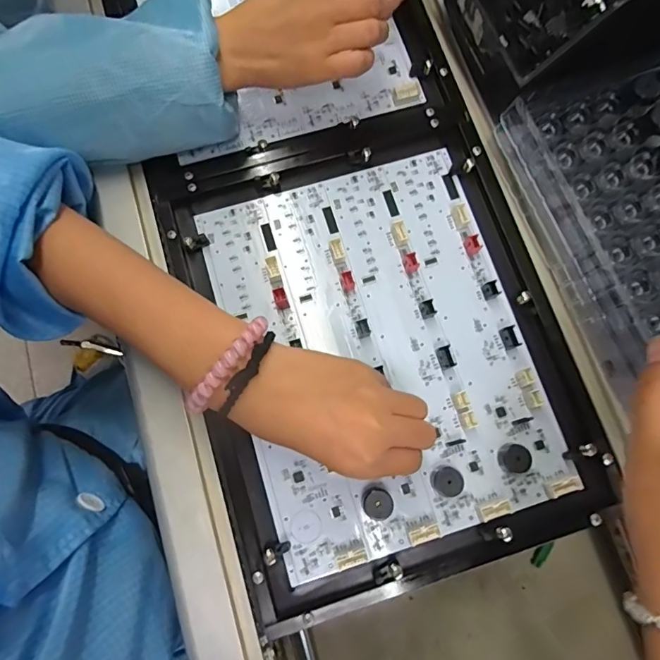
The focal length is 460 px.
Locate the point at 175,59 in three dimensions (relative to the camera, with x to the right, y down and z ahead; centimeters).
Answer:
(-10.3, -18.0, 30.6)

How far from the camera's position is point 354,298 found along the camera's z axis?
1.197 feet

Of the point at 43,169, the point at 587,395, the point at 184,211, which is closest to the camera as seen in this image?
the point at 43,169

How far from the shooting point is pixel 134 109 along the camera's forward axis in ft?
1.064

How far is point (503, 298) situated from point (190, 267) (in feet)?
0.832

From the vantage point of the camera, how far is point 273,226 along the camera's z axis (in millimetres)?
378

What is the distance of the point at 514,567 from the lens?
1.378ft

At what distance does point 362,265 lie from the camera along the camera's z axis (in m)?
0.372

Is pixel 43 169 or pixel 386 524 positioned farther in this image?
pixel 386 524

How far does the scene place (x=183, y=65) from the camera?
0.307 meters

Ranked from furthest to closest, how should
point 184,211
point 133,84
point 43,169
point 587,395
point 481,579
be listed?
point 481,579
point 184,211
point 587,395
point 133,84
point 43,169

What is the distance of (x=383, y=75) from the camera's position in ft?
1.354

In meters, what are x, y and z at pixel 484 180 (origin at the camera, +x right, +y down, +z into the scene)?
(0.130, -0.126, 0.385)

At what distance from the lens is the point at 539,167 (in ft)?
1.157

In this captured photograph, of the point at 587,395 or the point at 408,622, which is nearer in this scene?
the point at 587,395

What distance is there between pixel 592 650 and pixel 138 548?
1.290 feet

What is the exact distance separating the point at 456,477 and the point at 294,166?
27.4cm

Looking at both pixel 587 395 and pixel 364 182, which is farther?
pixel 364 182

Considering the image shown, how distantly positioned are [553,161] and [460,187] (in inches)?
2.86

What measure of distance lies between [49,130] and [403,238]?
272 mm

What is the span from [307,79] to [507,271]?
214 millimetres

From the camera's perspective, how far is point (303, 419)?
0.833 ft

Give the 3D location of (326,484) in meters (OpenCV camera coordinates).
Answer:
(-0.003, 0.113, 0.334)
